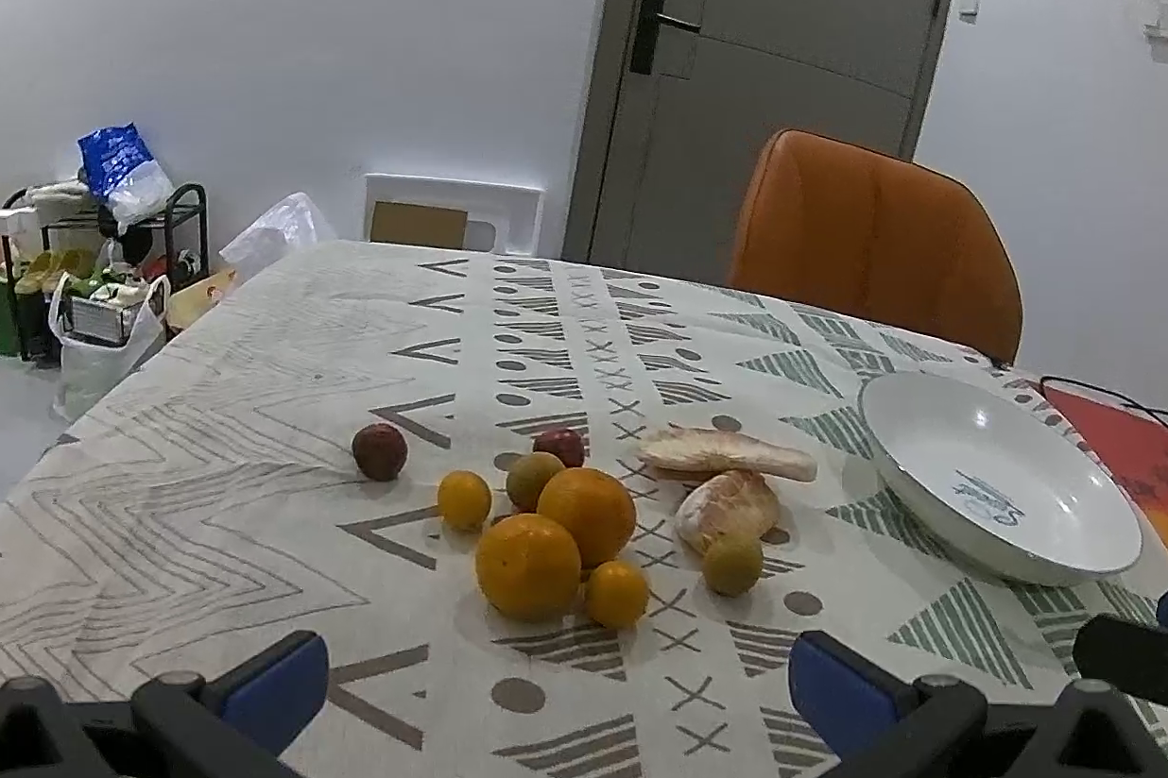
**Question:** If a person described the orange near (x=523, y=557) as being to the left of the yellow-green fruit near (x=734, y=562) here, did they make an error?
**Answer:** no

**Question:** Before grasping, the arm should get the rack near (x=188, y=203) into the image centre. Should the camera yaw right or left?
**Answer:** left

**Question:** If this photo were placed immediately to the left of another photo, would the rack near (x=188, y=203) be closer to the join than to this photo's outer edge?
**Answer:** no

